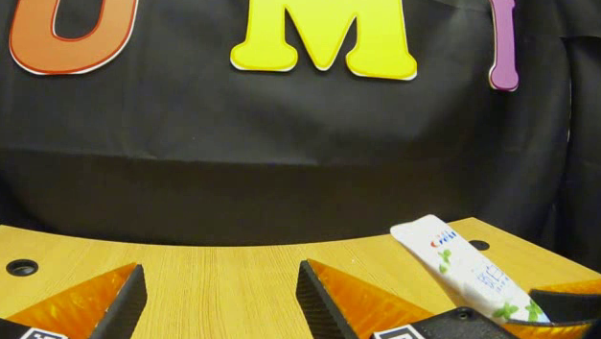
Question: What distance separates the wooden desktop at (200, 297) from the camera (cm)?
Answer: 34.8 cm

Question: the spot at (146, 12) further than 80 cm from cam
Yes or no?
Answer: No

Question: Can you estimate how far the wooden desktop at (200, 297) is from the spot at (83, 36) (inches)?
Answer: 19.7 in

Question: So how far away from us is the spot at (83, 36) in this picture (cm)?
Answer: 37.2 cm

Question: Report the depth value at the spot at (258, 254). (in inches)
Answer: 19.1 in

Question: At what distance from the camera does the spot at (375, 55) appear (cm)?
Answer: 51.3 cm

